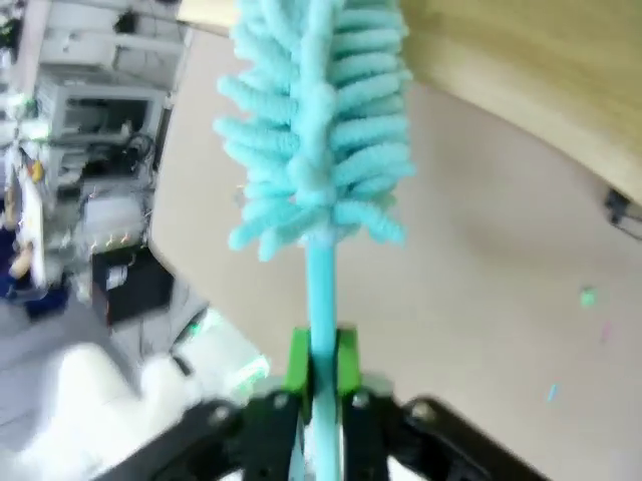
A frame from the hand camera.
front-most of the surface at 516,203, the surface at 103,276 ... The surface at 516,203
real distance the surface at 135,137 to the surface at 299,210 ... 77 inches
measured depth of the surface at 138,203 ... 80 inches
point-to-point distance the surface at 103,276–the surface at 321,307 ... 80 inches
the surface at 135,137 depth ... 67 inches
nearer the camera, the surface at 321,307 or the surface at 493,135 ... The surface at 321,307
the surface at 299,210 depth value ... 4 inches
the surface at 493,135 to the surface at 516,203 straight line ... 3 inches
